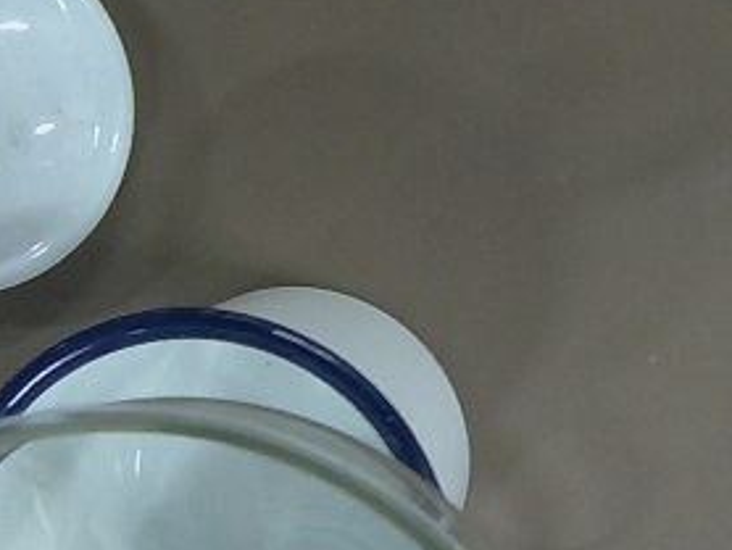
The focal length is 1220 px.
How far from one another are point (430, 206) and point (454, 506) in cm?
8.5

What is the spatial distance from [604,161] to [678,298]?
0.145ft

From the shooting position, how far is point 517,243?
0.35 meters

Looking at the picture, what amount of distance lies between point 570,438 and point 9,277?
0.17 metres

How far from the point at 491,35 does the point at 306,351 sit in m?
0.13

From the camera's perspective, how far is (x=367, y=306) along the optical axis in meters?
0.36

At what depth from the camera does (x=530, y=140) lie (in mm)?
345

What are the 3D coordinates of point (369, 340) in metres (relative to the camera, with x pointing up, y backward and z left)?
(-0.018, -0.346, -0.001)

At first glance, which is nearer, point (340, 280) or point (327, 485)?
point (327, 485)

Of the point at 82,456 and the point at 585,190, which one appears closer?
the point at 82,456

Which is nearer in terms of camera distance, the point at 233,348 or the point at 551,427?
the point at 233,348

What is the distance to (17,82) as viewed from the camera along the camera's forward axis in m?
0.35

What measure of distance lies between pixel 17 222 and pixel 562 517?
0.576ft

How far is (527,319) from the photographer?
350 millimetres

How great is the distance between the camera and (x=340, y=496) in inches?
8.37

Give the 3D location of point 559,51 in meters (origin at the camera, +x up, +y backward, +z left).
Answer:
(0.064, -0.341, -0.055)

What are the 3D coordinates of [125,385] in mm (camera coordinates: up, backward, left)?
(-23, -265, 50)

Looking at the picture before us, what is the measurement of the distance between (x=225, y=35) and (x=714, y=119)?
0.14 m

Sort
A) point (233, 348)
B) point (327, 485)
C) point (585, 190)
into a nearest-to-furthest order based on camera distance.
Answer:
point (327, 485), point (233, 348), point (585, 190)

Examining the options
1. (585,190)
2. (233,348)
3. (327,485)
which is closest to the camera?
(327,485)

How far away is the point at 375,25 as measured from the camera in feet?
1.15

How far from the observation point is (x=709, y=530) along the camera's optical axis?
1.135 ft

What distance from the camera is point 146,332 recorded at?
26.2cm
